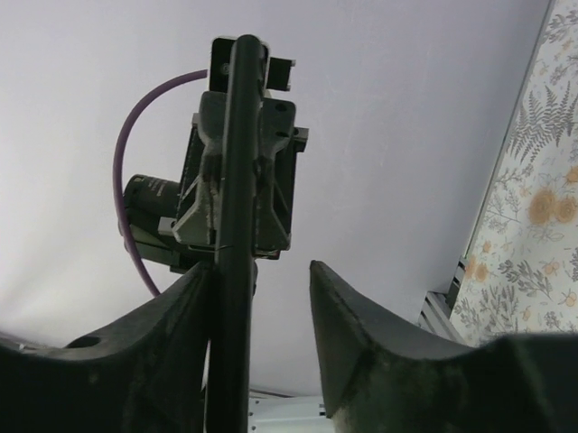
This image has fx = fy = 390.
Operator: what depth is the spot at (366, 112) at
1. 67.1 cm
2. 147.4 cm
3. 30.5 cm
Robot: 1.
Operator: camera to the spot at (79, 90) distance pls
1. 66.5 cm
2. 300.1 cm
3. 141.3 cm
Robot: 1.
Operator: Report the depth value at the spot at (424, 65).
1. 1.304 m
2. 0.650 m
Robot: 2.
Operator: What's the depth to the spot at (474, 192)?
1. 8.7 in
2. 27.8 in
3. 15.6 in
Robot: 2.
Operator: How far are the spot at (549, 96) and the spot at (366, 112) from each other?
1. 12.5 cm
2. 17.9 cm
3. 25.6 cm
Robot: 3.
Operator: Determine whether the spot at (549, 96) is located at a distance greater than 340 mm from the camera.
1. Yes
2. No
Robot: 1.
